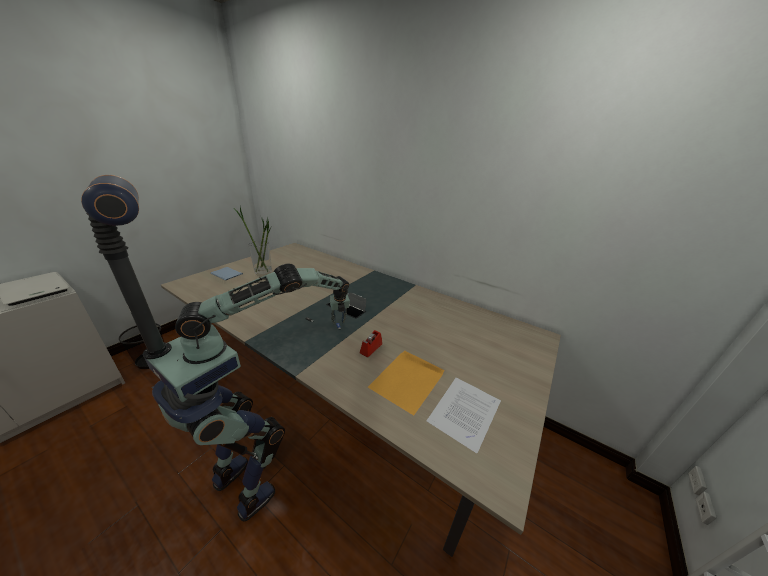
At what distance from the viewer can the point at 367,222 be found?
2.213m

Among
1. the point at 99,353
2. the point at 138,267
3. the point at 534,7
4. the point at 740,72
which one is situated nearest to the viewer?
the point at 740,72

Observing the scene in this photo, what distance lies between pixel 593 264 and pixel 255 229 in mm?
3038

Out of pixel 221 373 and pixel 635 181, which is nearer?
pixel 221 373

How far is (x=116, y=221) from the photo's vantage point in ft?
2.585

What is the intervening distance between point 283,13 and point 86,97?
140.9cm

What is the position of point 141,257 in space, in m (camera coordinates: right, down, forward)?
(-2.007, -0.252, 2.315)

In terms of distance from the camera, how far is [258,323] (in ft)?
5.341

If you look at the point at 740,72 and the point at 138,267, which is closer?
the point at 740,72

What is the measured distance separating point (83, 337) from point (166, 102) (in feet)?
5.892

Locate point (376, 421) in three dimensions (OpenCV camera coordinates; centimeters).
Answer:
(-3.0, 53.2, 111.4)

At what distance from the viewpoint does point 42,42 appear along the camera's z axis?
1614 mm

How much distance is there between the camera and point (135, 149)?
6.827ft

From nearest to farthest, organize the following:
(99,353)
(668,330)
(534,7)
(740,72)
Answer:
(740,72), (534,7), (668,330), (99,353)

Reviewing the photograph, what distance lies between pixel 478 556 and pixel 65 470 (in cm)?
227.3

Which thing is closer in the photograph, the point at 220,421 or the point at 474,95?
the point at 220,421

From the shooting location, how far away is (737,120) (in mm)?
1050

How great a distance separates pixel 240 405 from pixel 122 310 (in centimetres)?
171.6

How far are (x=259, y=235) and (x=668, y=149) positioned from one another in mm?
3255

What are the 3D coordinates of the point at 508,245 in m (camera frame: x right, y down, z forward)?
(0.747, -0.255, 1.677)

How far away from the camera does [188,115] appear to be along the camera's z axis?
2.280m

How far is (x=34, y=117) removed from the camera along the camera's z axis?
1671 mm

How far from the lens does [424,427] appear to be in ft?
3.616
